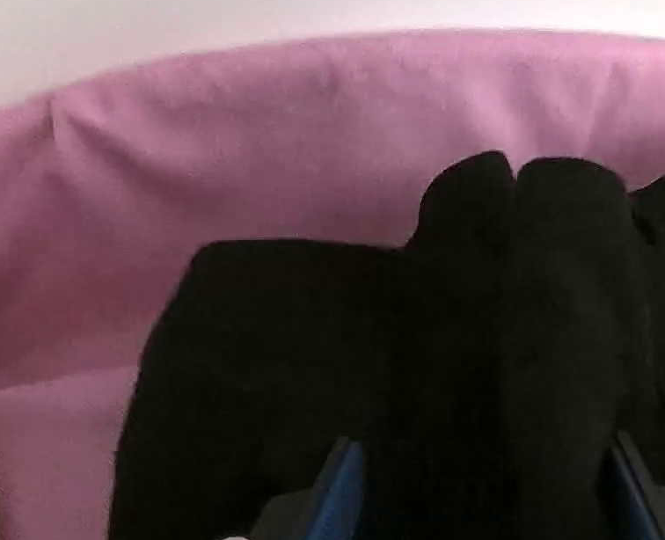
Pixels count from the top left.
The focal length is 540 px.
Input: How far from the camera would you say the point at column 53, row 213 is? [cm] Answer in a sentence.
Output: The point at column 53, row 213 has a depth from the camera of 19.8 cm.
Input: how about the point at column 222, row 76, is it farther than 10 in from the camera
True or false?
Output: false
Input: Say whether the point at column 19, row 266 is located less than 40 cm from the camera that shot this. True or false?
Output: true
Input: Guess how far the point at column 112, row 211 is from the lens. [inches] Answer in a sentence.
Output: Along the camera's viewing axis, the point at column 112, row 211 is 8.1 in out.
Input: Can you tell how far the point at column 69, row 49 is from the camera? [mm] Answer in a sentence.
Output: From the lens, the point at column 69, row 49 is about 172 mm away.
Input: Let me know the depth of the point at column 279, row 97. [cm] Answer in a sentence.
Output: The depth of the point at column 279, row 97 is 20.0 cm.
